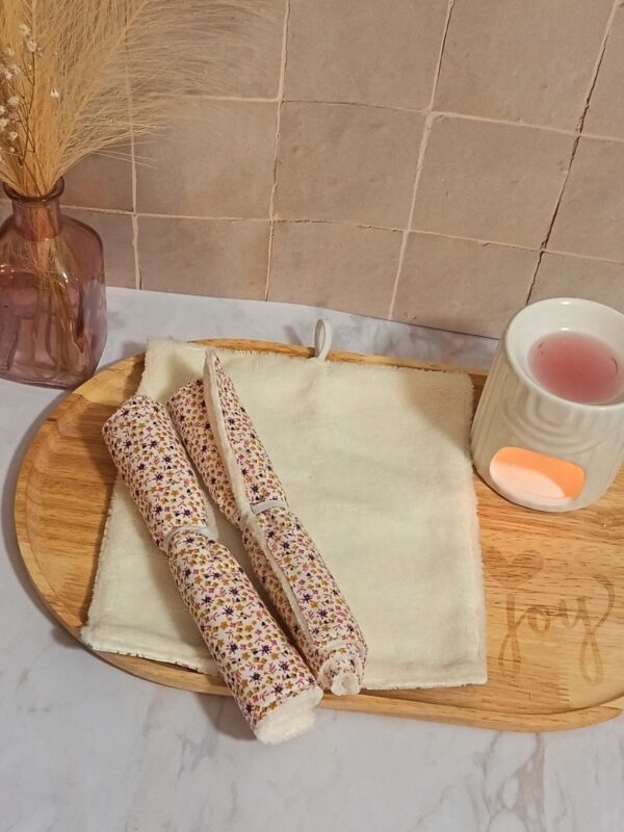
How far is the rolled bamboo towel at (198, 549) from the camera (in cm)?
71.0
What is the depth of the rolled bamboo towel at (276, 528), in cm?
73.3
